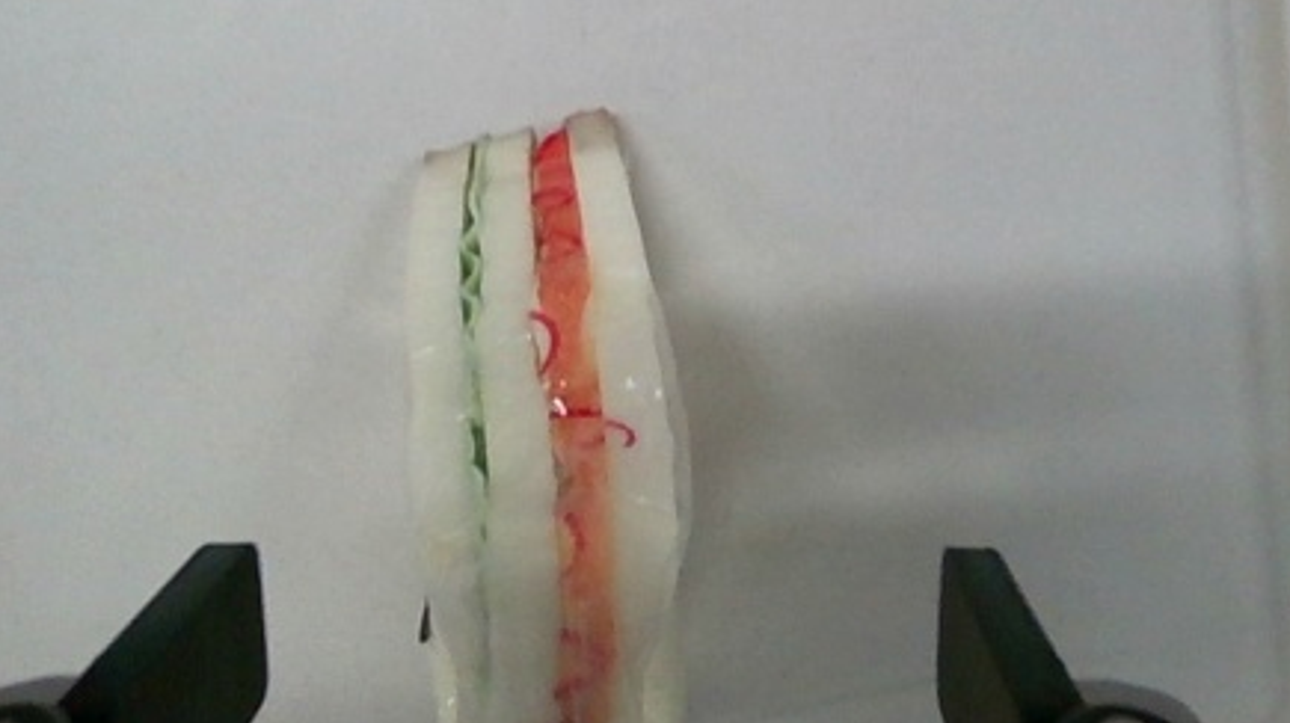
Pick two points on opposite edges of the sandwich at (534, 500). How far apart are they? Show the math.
Physical size ~ 5.1 cm
Opposite edges: (412, 510), (690, 489)
Size in pixels = sqrt((690 - 412)**2 + (510 - 489)**2) = 279 px
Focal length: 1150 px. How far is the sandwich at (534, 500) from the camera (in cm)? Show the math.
Distance = focal length * physical size / size in pixels = 1150 * 5.1 / 279 = 21.0 cm
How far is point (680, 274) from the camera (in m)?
0.274
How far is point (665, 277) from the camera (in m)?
0.274
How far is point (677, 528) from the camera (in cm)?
21.0
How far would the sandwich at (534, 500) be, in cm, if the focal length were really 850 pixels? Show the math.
Distance = focal length * physical size / size in pixels = 850 * 5.1 / 279 = 15.5 cm
